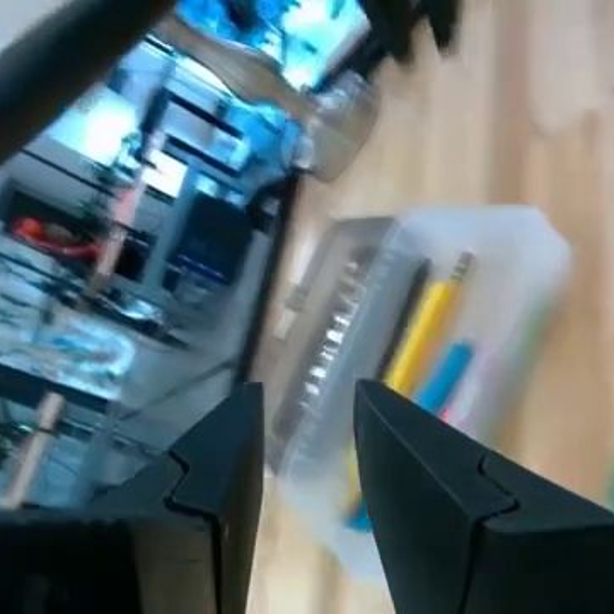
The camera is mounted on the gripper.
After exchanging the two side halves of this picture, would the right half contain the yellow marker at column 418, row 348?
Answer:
No
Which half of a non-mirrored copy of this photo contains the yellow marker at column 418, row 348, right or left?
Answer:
Right
